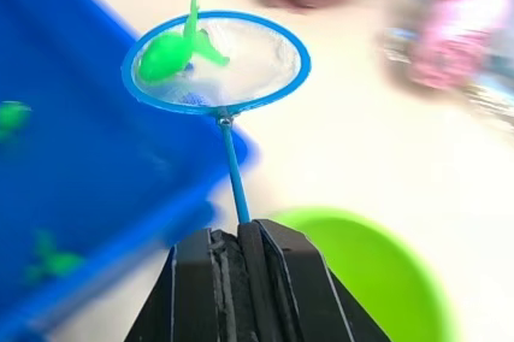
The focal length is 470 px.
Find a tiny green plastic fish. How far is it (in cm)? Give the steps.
Location: (169, 53)
Edge pixels: (140, 62), (204, 31)
Apparent span = √((204 - 140)² + (62 - 31)²) = 71 px
Physical span ≈ 3.1 cm
Distance from the camera = focal length · physical span / apparent span = 470 · 3.1 / 71 = 20.5 cm
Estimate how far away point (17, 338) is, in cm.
20.0
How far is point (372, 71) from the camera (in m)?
0.438
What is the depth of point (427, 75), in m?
0.425
